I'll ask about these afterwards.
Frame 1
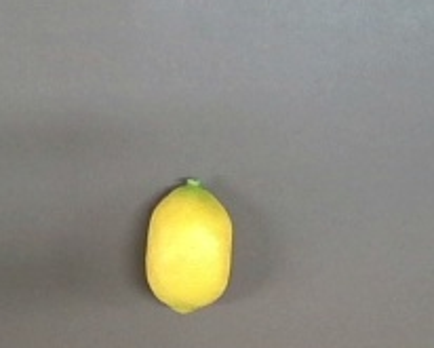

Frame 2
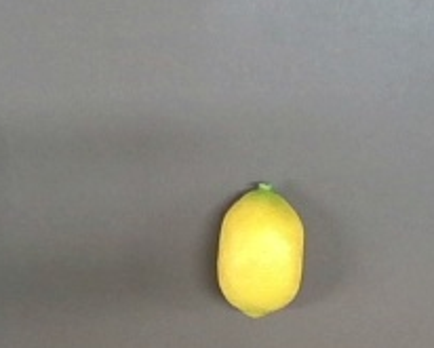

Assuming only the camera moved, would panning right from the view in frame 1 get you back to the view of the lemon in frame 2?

No.

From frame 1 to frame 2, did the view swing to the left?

Yes.

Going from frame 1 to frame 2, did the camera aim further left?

Yes.

